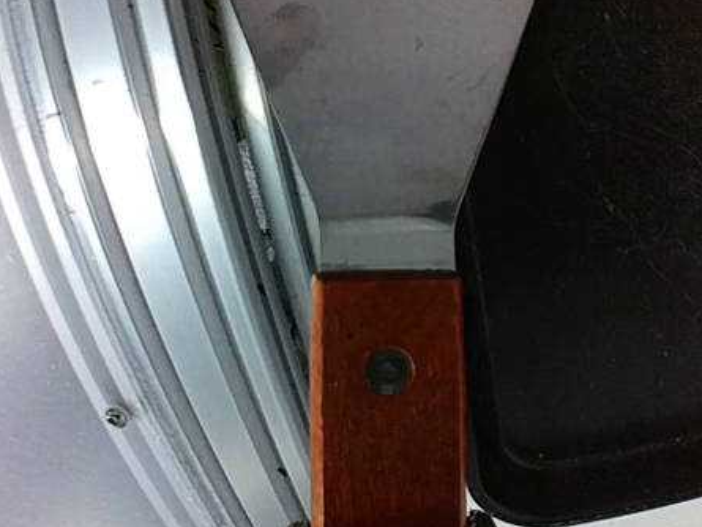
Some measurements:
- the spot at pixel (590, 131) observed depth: 6.0 inches
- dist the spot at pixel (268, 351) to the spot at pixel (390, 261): 4.8 inches
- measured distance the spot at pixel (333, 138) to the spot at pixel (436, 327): 1.2 inches
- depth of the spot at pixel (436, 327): 3.0 inches
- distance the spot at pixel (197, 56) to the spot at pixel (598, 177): 5.1 inches
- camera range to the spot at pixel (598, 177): 6.2 inches
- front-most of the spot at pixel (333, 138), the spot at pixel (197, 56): the spot at pixel (333, 138)
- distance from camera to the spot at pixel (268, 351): 7.6 inches
